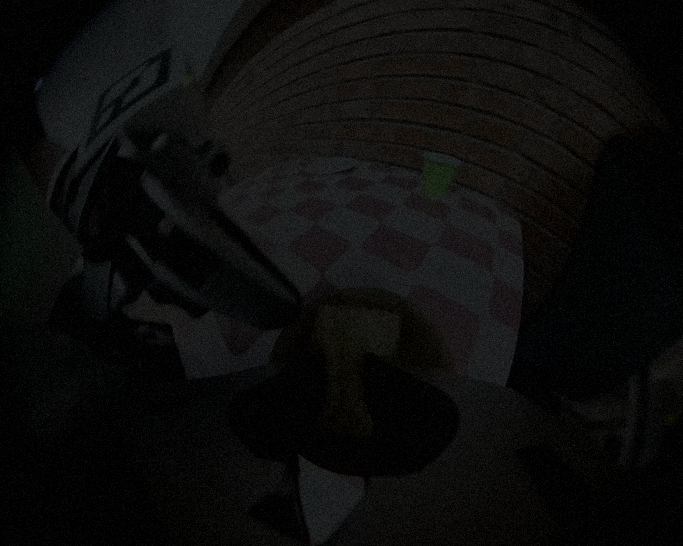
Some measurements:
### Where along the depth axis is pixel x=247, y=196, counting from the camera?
It's 39.9 cm away.

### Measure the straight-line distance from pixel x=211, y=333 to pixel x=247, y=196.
Just about 39.8 cm.

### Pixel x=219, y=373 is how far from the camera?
I'd estimate 13.5 cm.

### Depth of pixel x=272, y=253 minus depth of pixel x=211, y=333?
Just about 7.0 cm.

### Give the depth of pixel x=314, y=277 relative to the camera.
Approximately 19.7 cm.

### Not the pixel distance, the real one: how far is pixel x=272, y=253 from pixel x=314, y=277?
It comes to 8.9 cm.

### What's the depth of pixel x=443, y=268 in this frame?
That's 18.5 cm.

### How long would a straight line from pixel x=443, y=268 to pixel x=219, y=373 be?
Just about 29.1 cm.

